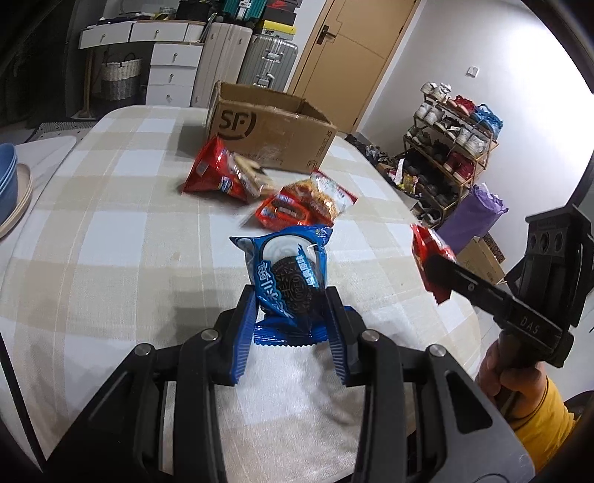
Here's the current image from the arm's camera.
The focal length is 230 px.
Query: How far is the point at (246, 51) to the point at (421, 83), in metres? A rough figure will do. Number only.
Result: 2.0
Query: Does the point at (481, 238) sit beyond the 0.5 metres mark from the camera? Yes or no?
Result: Yes.
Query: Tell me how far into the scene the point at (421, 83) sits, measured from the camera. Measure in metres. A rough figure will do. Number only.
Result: 2.0
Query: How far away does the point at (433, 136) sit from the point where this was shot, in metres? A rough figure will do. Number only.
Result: 1.8
